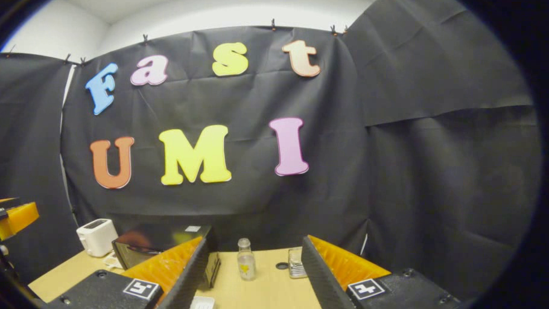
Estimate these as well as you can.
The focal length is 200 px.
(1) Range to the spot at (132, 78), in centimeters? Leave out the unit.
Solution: 80.6
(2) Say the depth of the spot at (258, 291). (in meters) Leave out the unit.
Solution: 0.474
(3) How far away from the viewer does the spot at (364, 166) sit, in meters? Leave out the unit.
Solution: 0.916
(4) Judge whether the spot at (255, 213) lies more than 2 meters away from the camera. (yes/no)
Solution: no
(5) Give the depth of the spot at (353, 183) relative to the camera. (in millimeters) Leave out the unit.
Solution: 905
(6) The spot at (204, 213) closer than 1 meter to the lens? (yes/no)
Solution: yes
